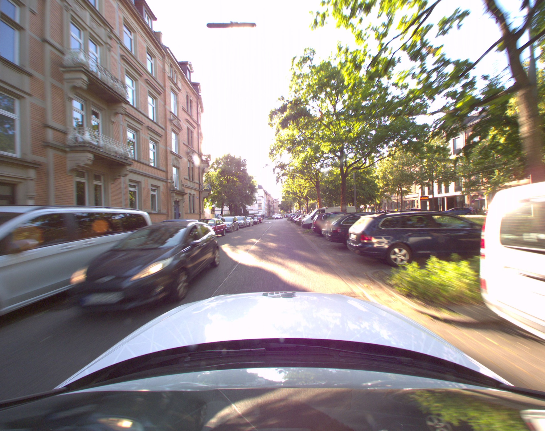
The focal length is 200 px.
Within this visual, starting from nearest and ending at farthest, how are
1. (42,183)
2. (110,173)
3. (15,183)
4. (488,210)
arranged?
1. (488,210)
2. (15,183)
3. (42,183)
4. (110,173)

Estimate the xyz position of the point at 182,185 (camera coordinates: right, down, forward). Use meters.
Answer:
(-9.43, -2.81, 20.59)

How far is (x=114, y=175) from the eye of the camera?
1190 centimetres

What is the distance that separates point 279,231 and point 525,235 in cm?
1671

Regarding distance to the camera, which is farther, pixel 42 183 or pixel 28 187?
pixel 42 183

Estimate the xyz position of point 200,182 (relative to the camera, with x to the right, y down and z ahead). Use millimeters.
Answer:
(-9414, -3904, 25285)

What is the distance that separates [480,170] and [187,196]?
38542mm

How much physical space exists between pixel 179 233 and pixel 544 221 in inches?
293

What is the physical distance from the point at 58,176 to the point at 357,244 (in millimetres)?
12738

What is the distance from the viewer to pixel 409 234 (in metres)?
5.55

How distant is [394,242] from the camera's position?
5768 millimetres

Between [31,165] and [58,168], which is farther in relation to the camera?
[58,168]

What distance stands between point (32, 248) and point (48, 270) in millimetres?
533

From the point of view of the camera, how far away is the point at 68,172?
9486 millimetres

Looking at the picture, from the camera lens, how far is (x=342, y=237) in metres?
8.41

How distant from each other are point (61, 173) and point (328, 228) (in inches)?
484

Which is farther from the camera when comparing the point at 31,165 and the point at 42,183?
the point at 42,183

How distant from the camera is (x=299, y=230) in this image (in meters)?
19.1

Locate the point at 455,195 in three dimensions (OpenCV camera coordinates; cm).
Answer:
(3932, -410, 4463)

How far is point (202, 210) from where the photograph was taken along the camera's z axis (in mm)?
26900

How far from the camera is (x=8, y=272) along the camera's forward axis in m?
3.10

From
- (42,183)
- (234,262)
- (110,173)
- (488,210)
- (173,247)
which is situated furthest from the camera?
(110,173)

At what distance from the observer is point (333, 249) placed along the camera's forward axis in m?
8.67
